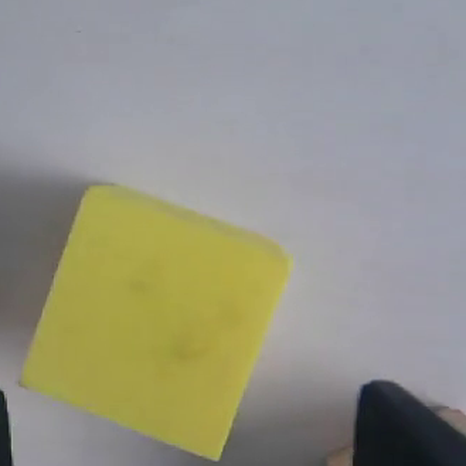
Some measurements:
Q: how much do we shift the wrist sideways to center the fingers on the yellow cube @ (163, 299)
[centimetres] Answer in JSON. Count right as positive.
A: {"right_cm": -0.4}
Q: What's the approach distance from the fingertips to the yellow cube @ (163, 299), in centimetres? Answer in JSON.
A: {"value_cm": 7.2}
